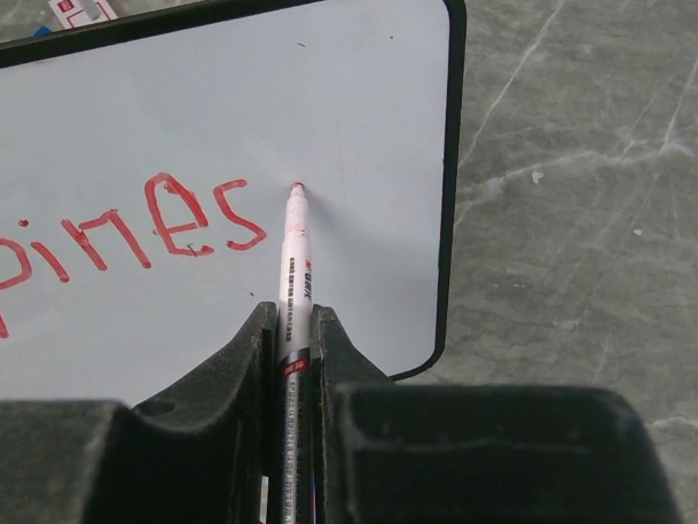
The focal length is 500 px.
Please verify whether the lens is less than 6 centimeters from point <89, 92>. no
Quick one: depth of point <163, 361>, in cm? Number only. 22.9
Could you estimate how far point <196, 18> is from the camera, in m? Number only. 0.139
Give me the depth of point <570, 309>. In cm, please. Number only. 33.0
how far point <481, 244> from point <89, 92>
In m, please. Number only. 0.259
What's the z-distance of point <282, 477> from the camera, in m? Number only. 0.105
